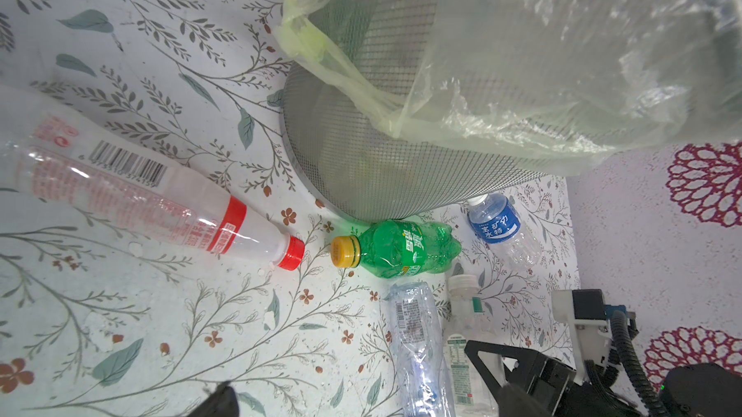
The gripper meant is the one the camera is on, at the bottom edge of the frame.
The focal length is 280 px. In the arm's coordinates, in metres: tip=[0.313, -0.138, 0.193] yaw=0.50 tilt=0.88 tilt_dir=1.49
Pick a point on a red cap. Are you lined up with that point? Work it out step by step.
Red cap: pixel (292, 258)
Where the gripper would land if lowered straight down: (259, 348)
Error right in the image ≈ 0.016 m
Error up in the image ≈ 0.073 m
Image right, in the arm's axes = (cos(yaw), sin(yaw)) = (cos(0.50), sin(0.50)) = (0.878, 0.479)
Image up, in the arm's axes = (-sin(yaw), cos(yaw)) = (-0.479, 0.878)
Move = error right * image right + error up * image up = 0.016 * (0.878, 0.479) + 0.073 * (-0.479, 0.878) = (-0.021, 0.072) m
New position = tip + move = (0.313, -0.138) + (-0.021, 0.072) = (0.292, -0.066) m
Distance to move = sqrt((-0.021)^2 + 0.072^2) = 0.075 m
Lined up (within 0.02 m)? 0.075 >= 0.02, so no
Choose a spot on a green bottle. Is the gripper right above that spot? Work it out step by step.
Green bottle: pixel (399, 248)
Where the gripper would land if lowered straight down: (259, 348)
Error right in the image ≈ 0.117 m
Error up in the image ≈ 0.089 m
Image right, in the arm's axes = (cos(yaw), sin(yaw)) = (cos(0.50), sin(0.50)) = (0.878, 0.479)
Image up, in the arm's axes = (-sin(yaw), cos(yaw)) = (-0.479, 0.878)
Move = error right * image right + error up * image up = 0.117 * (0.878, 0.479) + 0.089 * (-0.479, 0.878) = (0.060, 0.134) m
New position = tip + move = (0.313, -0.138) + (0.060, 0.134) = (0.373, -0.004) m
Distance to move = sqrt(0.060^2 + 0.134^2) = 0.147 m
Lined up (within 0.02 m)? 0.147 >= 0.02, so no
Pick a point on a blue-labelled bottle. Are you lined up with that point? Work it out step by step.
Blue-labelled bottle: pixel (495, 221)
Where the gripper would land if lowered straight down: (259, 348)
Error right in the image ≈ 0.310 m
Error up in the image ≈ 0.153 m
Image right, in the arm's axes = (cos(yaw), sin(yaw)) = (cos(0.50), sin(0.50)) = (0.878, 0.479)
Image up, in the arm's axes = (-sin(yaw), cos(yaw)) = (-0.479, 0.878)
Move = error right * image right + error up * image up = 0.310 * (0.878, 0.479) + 0.153 * (-0.479, 0.878) = (0.199, 0.283) m
New position = tip + move = (0.313, -0.138) + (0.199, 0.283) = (0.512, 0.145) m
Distance to move = sqrt(0.199^2 + 0.283^2) = 0.346 m
Lined up (within 0.02 m)? 0.346 >= 0.02, so no
